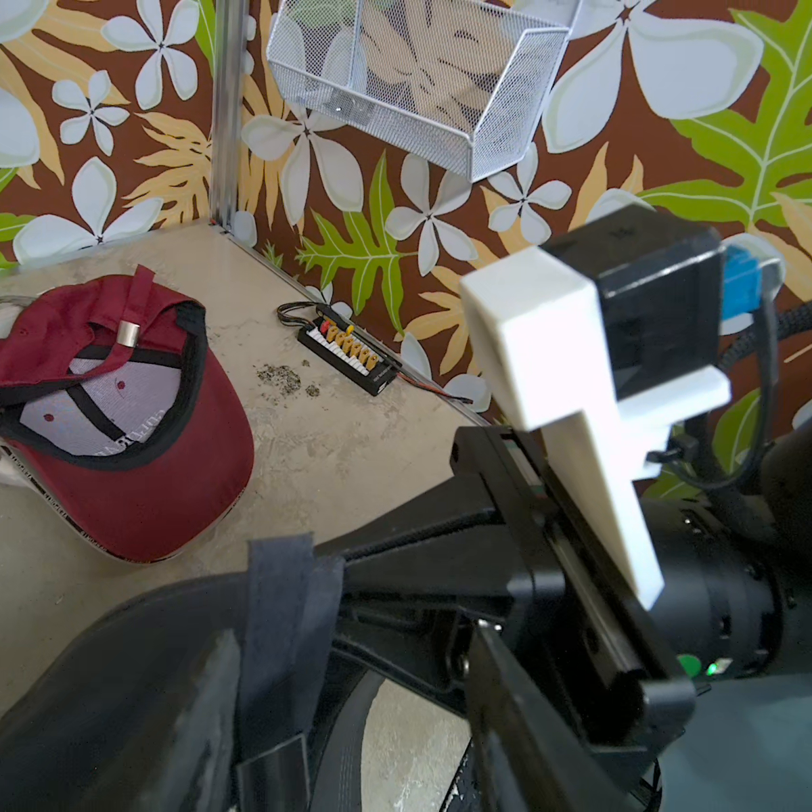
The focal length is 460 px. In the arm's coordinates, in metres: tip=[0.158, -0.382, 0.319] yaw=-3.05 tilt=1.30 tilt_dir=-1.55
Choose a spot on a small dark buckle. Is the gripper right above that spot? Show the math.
Small dark buckle: pixel (272, 771)
Going straight down, the gripper lands at: (317, 713)
Error right in the image ≈ -0.009 m
Error up in the image ≈ -0.010 m
Image right, in the arm's axes = (cos(yaw), sin(yaw)) = (cos(-3.05), sin(-3.05)) = (-0.996, -0.091)
Image up, in the arm's axes = (-sin(yaw), cos(yaw)) = (0.091, -0.996)
Move = error right × image right + error up × image up = -0.009 × (-0.996, -0.091) + (-0.010) × (0.091, -0.996) = (0.008, 0.011) m
Target = tip + move = (0.158, -0.382) + (0.008, 0.011) = (0.166, -0.371) m
Distance to move = √(0.008² + 0.011²) = 0.014 m
Lined up (within 0.02 m)? 0.014 < 0.02, so yes
